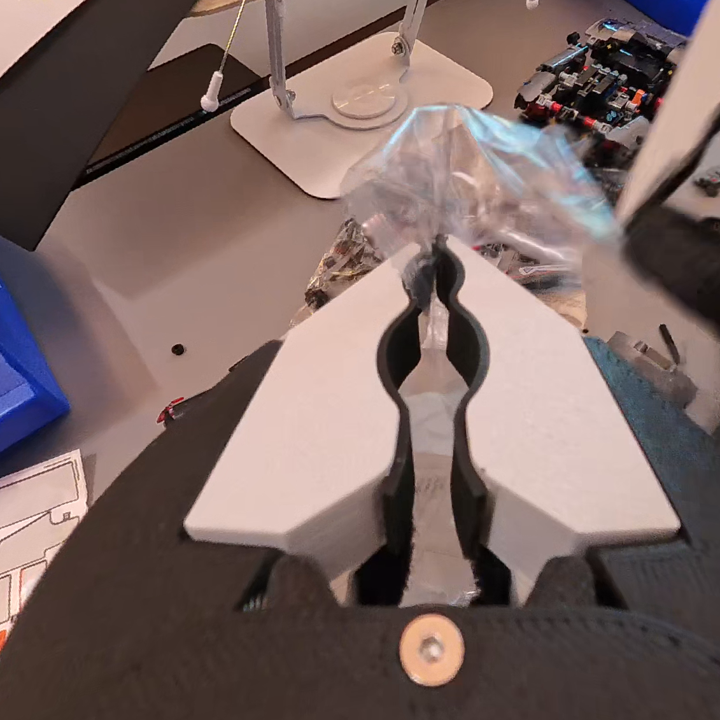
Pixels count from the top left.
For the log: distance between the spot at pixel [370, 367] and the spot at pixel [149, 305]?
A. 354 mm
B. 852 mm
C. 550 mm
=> A
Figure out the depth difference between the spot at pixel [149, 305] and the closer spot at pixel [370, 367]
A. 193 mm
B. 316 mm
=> B
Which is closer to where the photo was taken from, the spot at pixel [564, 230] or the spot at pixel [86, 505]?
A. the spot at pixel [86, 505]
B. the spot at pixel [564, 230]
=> B
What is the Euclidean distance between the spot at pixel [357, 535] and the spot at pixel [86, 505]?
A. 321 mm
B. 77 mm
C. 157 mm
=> A
